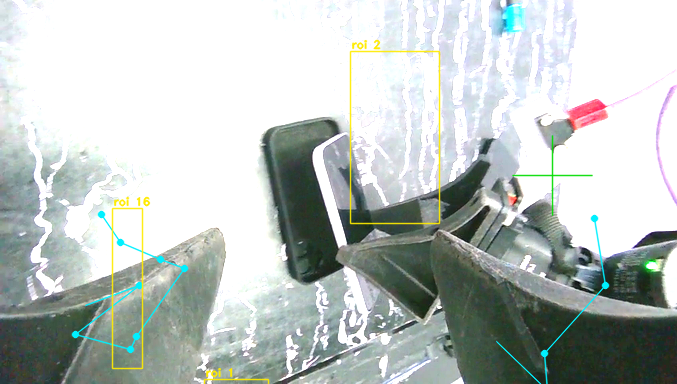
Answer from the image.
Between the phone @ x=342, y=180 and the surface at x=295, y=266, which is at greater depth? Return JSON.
{"answer": "surface at x=295, y=266"}
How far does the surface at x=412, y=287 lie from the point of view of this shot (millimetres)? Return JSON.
{"answer_mm": 243}
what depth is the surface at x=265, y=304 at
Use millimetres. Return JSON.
{"answer_mm": 319}
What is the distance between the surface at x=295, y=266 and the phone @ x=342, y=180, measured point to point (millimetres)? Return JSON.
{"answer_mm": 100}
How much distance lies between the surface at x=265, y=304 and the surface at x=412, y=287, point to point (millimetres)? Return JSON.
{"answer_mm": 145}
